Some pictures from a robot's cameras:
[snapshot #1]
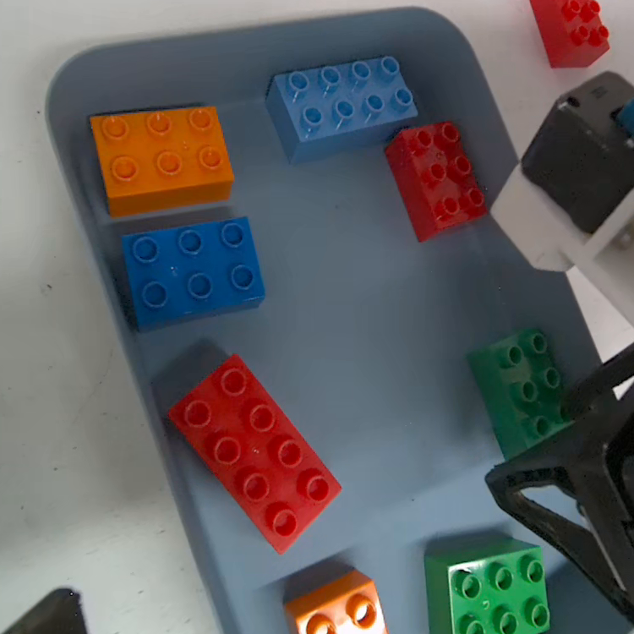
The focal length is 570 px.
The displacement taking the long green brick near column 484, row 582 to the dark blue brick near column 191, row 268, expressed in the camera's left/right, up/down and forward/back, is 4.5 in left, 4.7 in up and 0.7 in back.
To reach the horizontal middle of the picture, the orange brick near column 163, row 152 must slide right.
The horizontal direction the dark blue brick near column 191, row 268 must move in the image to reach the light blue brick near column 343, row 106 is right.
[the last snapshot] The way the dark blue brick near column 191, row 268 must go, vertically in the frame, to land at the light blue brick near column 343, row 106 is up.
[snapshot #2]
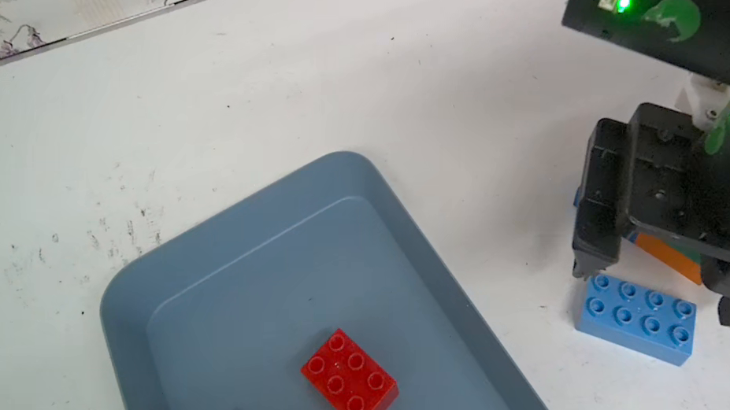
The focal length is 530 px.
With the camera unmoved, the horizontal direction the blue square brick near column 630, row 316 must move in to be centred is left.
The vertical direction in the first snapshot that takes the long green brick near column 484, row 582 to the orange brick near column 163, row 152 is up.
